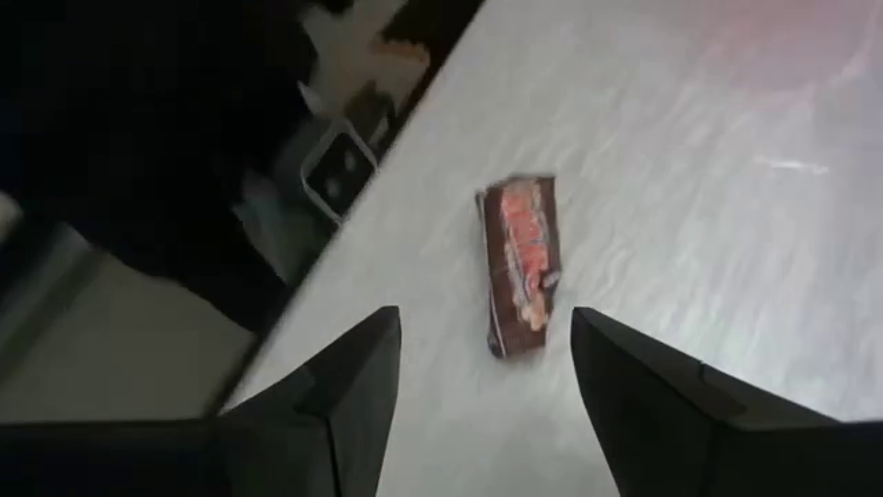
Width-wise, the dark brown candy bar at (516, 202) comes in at 30 mm.
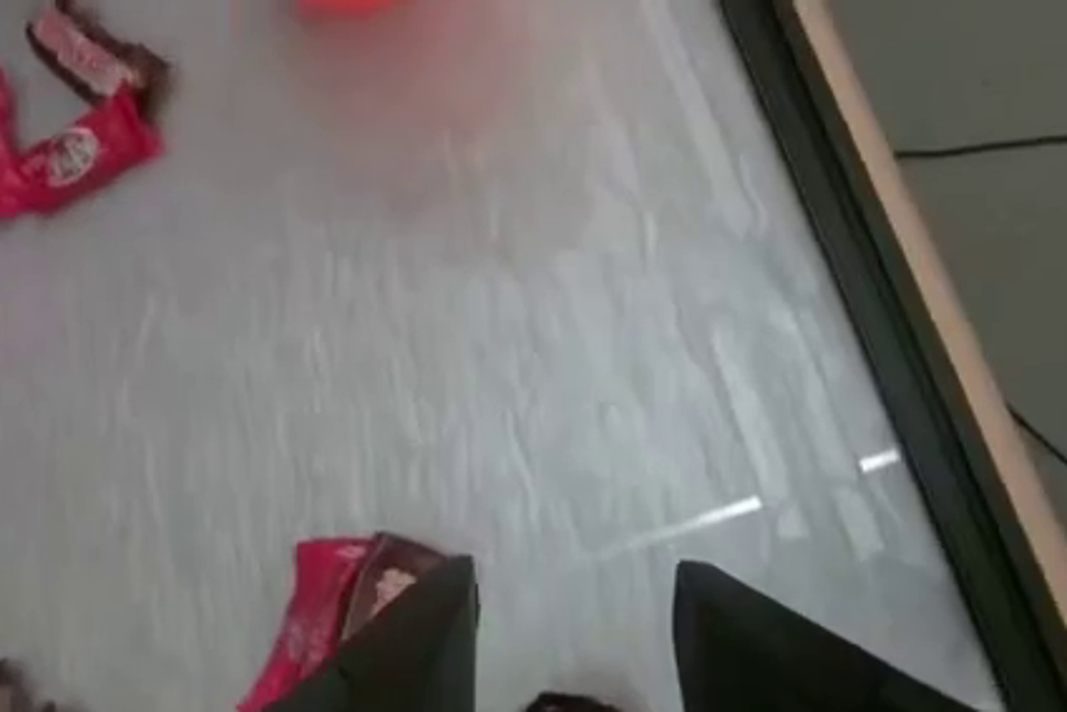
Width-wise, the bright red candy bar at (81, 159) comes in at 30 mm.
